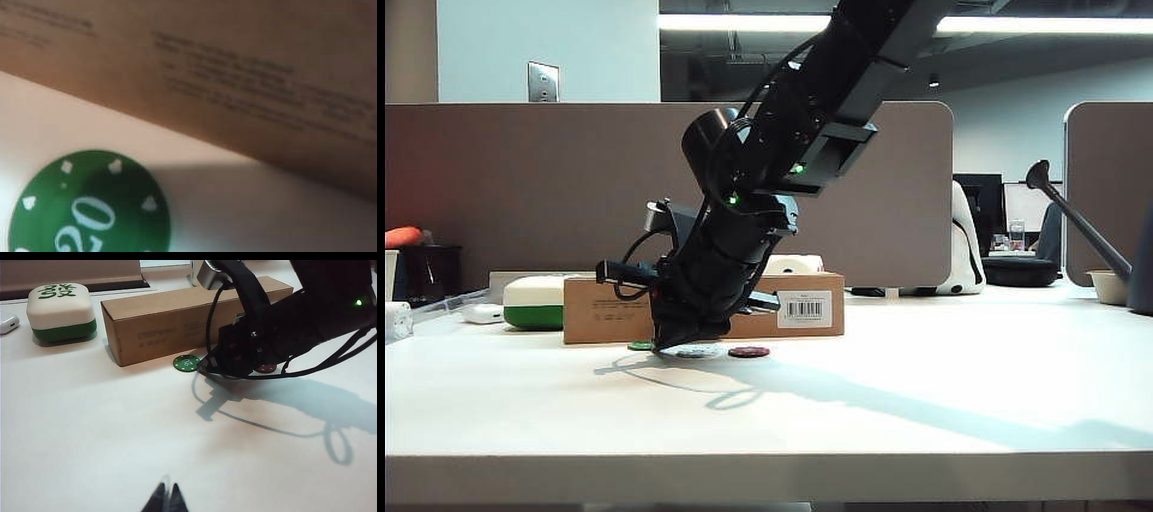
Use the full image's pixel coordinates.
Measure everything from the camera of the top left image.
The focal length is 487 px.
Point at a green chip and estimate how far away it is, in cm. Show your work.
Pixel: (88, 233)
Opposite edges: (11, 220), (169, 247)
Apparent size = sqrt((169 - 11)**2 + (247 - 220)**2) = 160 px
Real size ~ 3.9 cm
Distance from the camera = focal length * real size / apparent size = 487 * 3.9 / 160 = 11.9 cm
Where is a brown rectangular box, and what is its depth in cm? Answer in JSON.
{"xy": [199, 28], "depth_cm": 7.3}
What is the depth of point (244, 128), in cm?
9.9
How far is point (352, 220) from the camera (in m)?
0.102
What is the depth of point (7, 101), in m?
0.134
